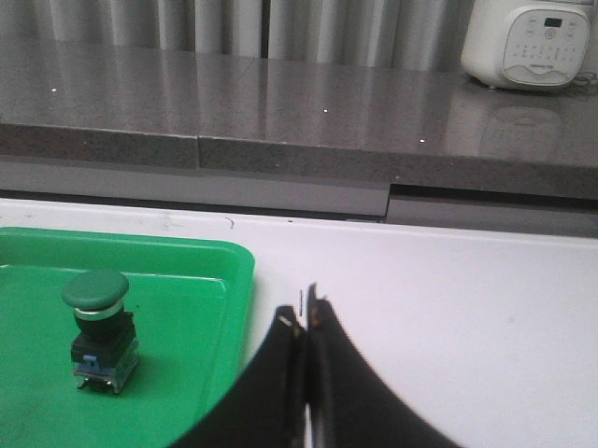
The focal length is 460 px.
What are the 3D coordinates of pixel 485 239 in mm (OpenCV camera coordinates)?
(222, 31, 543)

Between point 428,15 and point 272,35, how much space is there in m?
0.36

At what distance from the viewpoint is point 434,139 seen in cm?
56.3

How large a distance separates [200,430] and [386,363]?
1.007 ft

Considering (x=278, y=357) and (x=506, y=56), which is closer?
(x=278, y=357)

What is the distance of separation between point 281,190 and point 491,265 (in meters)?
0.25

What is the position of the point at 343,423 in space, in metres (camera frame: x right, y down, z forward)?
(0.007, 0.030, 0.066)

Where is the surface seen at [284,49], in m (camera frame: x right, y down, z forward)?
(-0.027, -0.381, 1.077)

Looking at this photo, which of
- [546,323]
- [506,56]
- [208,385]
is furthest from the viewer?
[506,56]

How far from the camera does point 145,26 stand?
107.0 cm

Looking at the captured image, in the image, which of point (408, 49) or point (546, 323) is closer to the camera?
point (546, 323)

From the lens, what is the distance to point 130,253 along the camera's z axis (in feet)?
1.39

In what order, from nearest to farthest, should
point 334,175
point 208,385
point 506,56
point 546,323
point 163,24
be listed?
1. point 208,385
2. point 546,323
3. point 334,175
4. point 506,56
5. point 163,24

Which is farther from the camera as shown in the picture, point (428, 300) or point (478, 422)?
point (428, 300)

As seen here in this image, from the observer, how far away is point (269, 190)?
54.9cm

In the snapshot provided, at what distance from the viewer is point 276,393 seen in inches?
2.92

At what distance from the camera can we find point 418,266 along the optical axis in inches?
18.84

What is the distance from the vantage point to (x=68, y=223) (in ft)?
1.66

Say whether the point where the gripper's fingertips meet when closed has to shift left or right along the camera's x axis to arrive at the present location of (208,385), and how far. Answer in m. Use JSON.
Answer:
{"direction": "left", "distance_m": 0.057}

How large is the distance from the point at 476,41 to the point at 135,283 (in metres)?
0.81

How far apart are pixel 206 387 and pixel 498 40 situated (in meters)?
0.82

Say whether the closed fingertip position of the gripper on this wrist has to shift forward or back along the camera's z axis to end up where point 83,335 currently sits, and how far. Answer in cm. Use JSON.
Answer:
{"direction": "forward", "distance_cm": 17.5}

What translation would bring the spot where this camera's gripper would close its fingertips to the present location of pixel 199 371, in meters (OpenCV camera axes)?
(-0.071, 0.080, 0.208)

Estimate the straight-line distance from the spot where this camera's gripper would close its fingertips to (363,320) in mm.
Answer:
288

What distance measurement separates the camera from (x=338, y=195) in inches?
21.70

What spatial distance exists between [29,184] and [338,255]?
1.227 feet

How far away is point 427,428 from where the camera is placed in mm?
64
